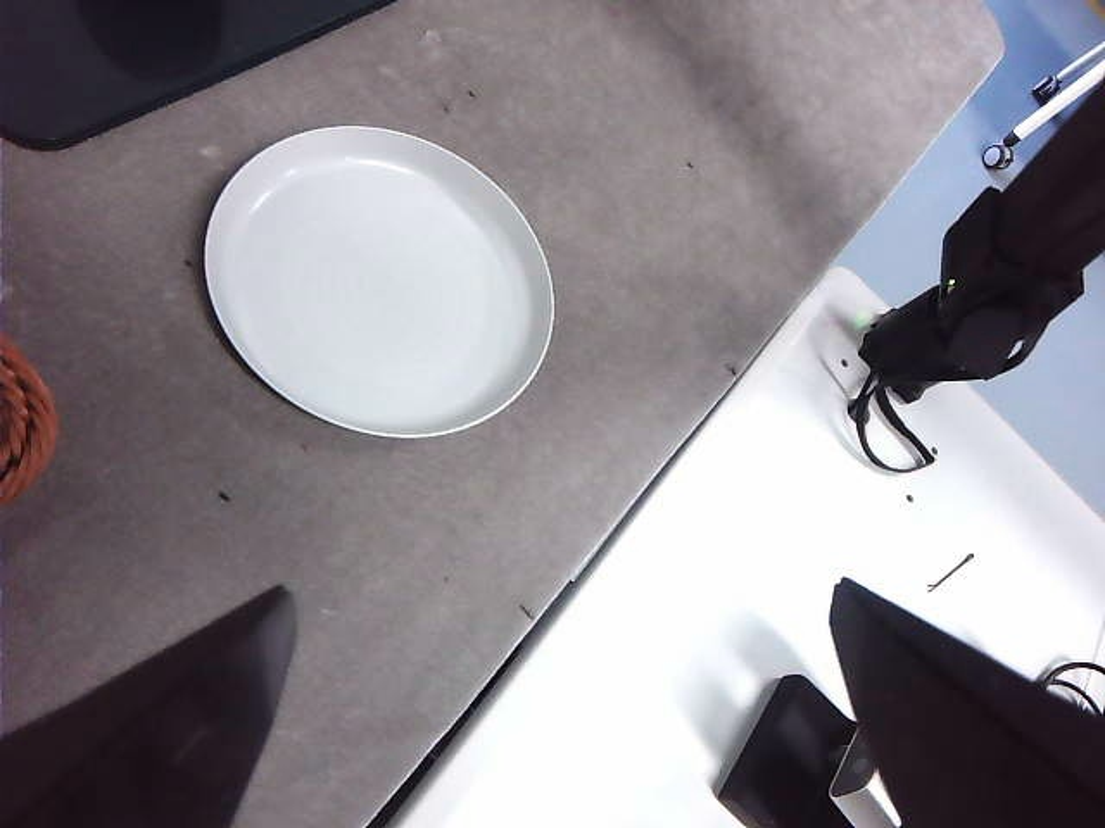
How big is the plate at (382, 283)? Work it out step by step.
Actual span ≈ 18.7 cm
Edges: (210, 225), (549, 338)
Span in the image = sqrt((549 - 210)^2 + (338 - 225)^2) = 357 px
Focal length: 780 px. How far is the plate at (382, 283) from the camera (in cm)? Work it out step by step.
Distance from the camera = focal length * actual span / span in the image = 780 * 18.7 / 357 = 40.9 cm
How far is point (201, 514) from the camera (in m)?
0.36
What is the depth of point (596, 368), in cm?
48.1
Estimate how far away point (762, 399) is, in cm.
52.6
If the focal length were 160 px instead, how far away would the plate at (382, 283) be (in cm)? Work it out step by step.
Distance from the camera = focal length * actual span / span in the image = 160 * 18.7 / 357 = 8.4 cm
